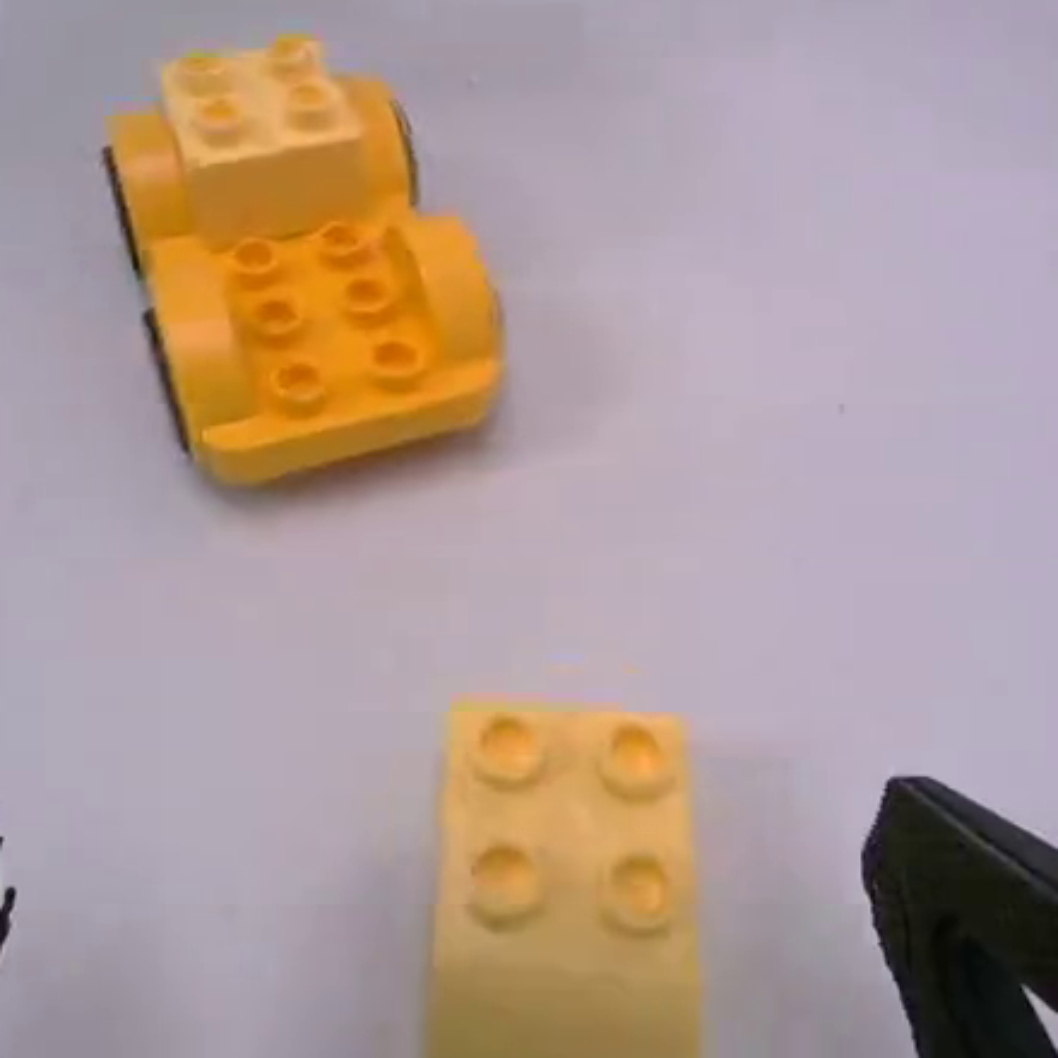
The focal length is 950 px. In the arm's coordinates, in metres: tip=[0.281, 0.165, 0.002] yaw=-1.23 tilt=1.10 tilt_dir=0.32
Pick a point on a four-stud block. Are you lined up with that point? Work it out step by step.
Four-stud block: pixel (568, 914)
Going straight down, the gripper lands at: (434, 888)
Error right in the picture ≈ 0.016 m
Error up in the picture ≈ -0.003 m
Picture right, in the arm's axes = (cos(yaw), sin(yaw)) = (cos(-1.23), sin(-1.23)) = (0.334, -0.942)
Picture up, in the arm's axes = (-sin(yaw), cos(yaw)) = (0.942, 0.334)
Move = error right × picture right + error up × picture up = 0.016 × (0.334, -0.942) + (-0.003) × (0.942, 0.334) = (0.003, -0.016) m
Goal = tip + move = (0.281, 0.165) + (0.003, -0.016) = (0.284, 0.149) m
Length of the move = √(0.003² + (-0.016)²) = 0.016 m
Lined up (within 0.02 m)? 0.016 < 0.02, so yes
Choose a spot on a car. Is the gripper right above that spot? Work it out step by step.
Car: pixel (347, 349)
Going straight down, the gripper lands at: (434, 888)
Error right in the picture ≈ -0.015 m
Error up in the picture ≈ 0.089 m
Picture right, in the arm's axes = (cos(yaw), sin(yaw)) = (cos(-1.23), sin(-1.23)) = (0.334, -0.942)
Picture up, in the arm's axes = (-sin(yaw), cos(yaw)) = (0.942, 0.334)
Move = error right × picture right + error up × picture up = -0.015 × (0.334, -0.942) + 0.089 × (0.942, 0.334) = (0.079, 0.044) m
Goal = tip + move = (0.281, 0.165) + (0.079, 0.044) = (0.360, 0.209) m
Length of the move = √(0.079² + 0.044²) = 0.090 m
Lined up (within 0.02 m)? 0.090 ≥ 0.02, so no
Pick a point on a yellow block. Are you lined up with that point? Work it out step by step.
Yellow block: pixel (260, 138)
Going straight down, the gripper lands at: (434, 888)
Error right in the picture ≈ -0.031 m
Error up in the picture ≈ 0.124 m
Picture right, in the arm's axes = (cos(yaw), sin(yaw)) = (cos(-1.23), sin(-1.23)) = (0.334, -0.942)
Picture up, in the arm's axes = (-sin(yaw), cos(yaw)) = (0.942, 0.334)
Move = error right × picture right + error up × picture up = -0.031 × (0.334, -0.942) + 0.124 × (0.942, 0.334) = (0.106, 0.071) m
Goal = tip + move = (0.281, 0.165) + (0.106, 0.071) = (0.387, 0.236) m
Length of the move = √(0.106² + 0.071²) = 0.128 m
Lined up (within 0.02 m)? 0.128 ≥ 0.02, so no
